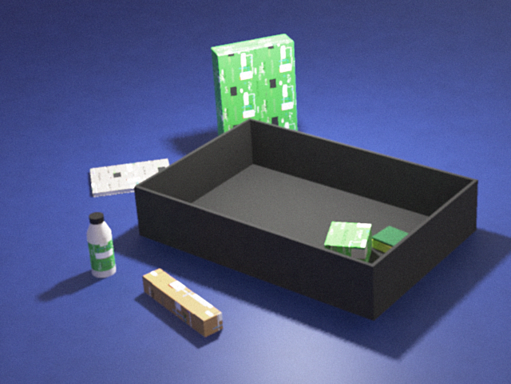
Operator: Which of the bottle near (x=100, y=246) and point (x=421, y=1) is at the front, depth-wise?
Robot: bottle near (x=100, y=246)
Operator: What is the depth value of point (x=77, y=188), in metres? Just the number.
Robot: 2.77
Operator: Tell me the distance between the bottle near (x=100, y=246) and the box near (x=255, y=82). (Unit: metres) Just the number.
Robot: 0.60
Operator: What's the distance between point (x=431, y=40) and point (x=77, y=188), in metres? Just the number.
Robot: 1.24
Operator: From where this photo was taken, how far away is the box near (x=255, y=82), in metres? Just the number.
Robot: 2.74
